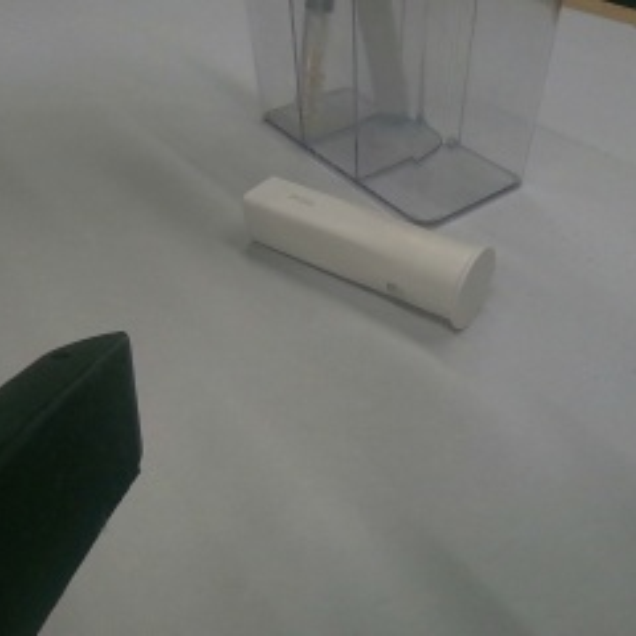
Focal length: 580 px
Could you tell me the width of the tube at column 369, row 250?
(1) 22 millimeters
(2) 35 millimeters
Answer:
(1)
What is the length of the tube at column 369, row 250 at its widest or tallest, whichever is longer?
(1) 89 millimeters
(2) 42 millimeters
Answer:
(1)
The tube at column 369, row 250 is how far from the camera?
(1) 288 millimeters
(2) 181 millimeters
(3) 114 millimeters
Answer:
(2)
